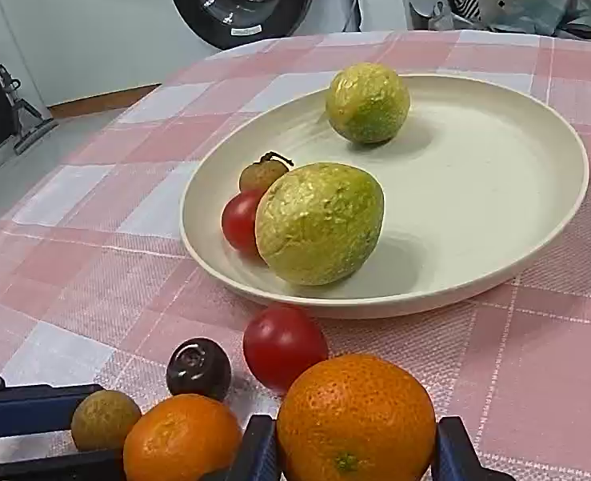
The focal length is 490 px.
### Is point x=385, y=299 more remote from the camera than point x=136, y=377?
no

### What is the distance between the camera and point x=413, y=166, in mm?
Point x=413, y=166 sits about 276 mm away.

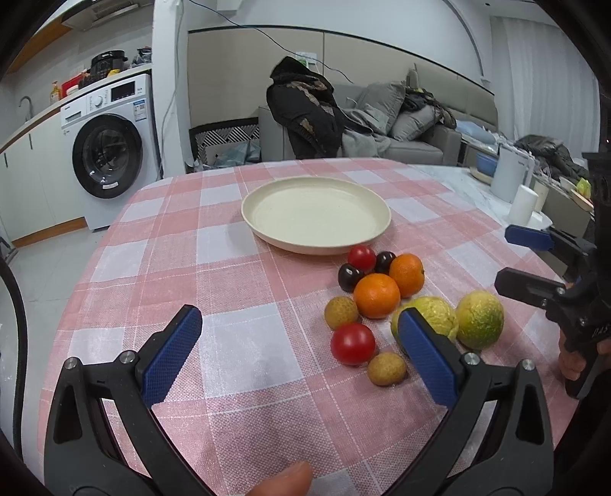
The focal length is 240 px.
### Is point x=237, y=102 more remote from the camera than point x=177, y=102?
yes

### What is the distance between the camera and point x=434, y=413, in mm?
Point x=434, y=413 sits about 115 mm away.

